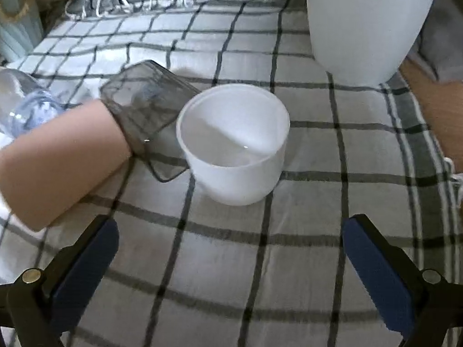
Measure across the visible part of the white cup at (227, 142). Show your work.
Physical span ≈ 6.4 cm
Edges: (176, 134), (284, 152)
Apparent span = √((284 - 176)² + (152 - 134)²) = 109 px
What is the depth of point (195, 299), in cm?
15.8
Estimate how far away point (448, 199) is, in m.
0.171
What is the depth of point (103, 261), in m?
0.090
